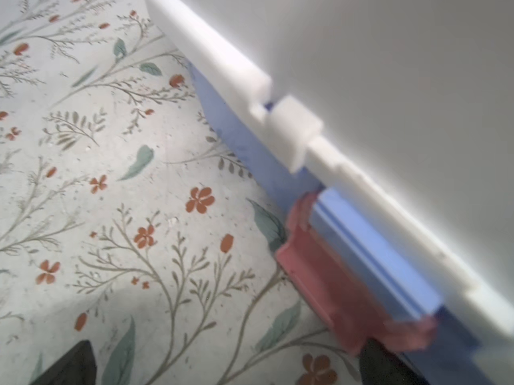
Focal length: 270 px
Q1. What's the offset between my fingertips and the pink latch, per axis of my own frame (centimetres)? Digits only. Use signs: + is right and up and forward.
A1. (4.7, 0.5, 0.7)

